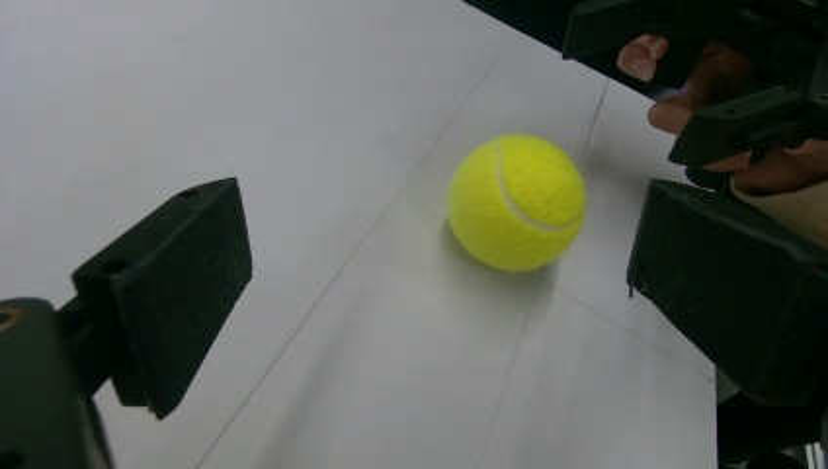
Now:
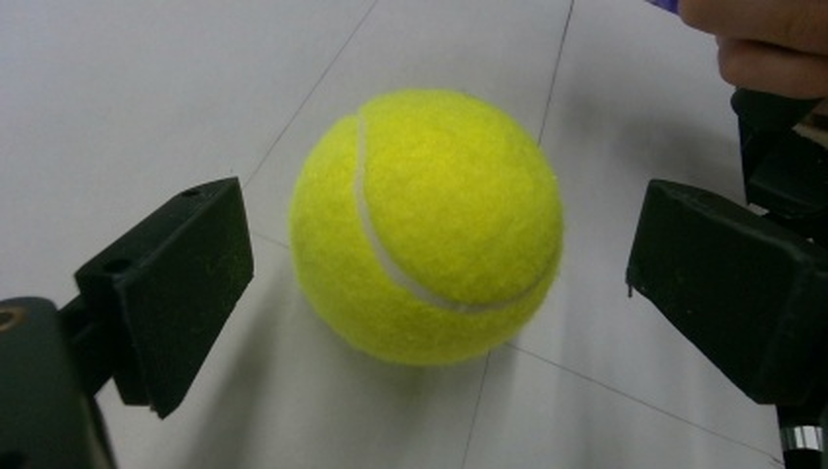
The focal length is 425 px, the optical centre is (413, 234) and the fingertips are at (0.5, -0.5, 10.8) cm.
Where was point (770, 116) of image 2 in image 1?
[708, 181]
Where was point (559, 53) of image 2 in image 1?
[591, 129]
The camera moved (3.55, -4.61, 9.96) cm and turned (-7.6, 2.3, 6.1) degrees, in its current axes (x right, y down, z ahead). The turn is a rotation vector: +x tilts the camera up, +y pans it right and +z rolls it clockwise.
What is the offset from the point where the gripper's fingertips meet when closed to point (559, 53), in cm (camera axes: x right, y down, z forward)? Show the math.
Match in image 1: (591, 129)
Lens distortion: small
Corrected for the turn = (591, 129) rotated by (7.6, -2.3, -6.1) degrees = (563, 51)
Parallax in x = 563 - 559 = 4 px, too small to triangulate
Depth ≈ 22.0 cm
Right of the camera = (x - centre x) × depth / focal length = (559 - 413) × 22.0 / 425 = 7.6 cm
Down from the camera = (y - centre y) × depth / focal length = (53 - 234) × 22.0 / 425 = -9.4 cm
From the fingertips = (right, down, depth) - fingertips = (7.6, -9.4, 22.0) - (0.5, -0.5, 10.8) = (7.1, -8.9, 11.2) cm
Would the fingertips close on that exact spot? no
